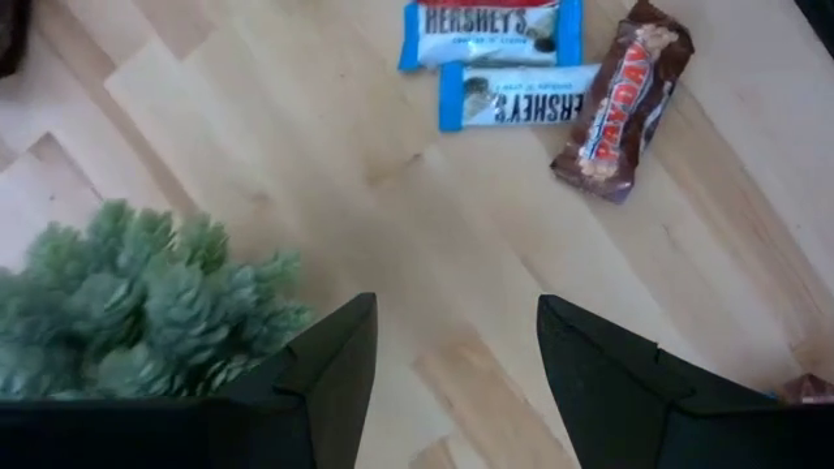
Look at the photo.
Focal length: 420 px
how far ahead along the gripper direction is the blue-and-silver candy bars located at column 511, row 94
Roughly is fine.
About 5 inches
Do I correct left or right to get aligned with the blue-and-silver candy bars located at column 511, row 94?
Right
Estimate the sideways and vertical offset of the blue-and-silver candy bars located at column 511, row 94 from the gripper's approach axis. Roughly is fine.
Right 1 inch and up 2 inches
